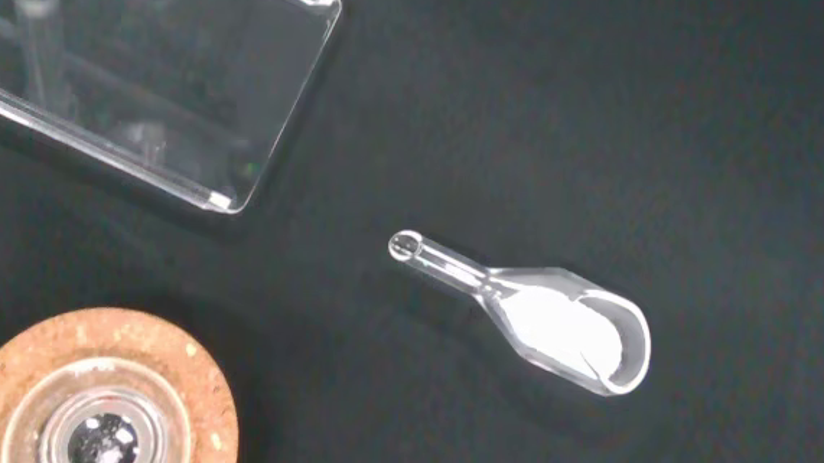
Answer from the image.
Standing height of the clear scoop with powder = 1.6 centimetres.
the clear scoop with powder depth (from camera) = 32.9 centimetres.
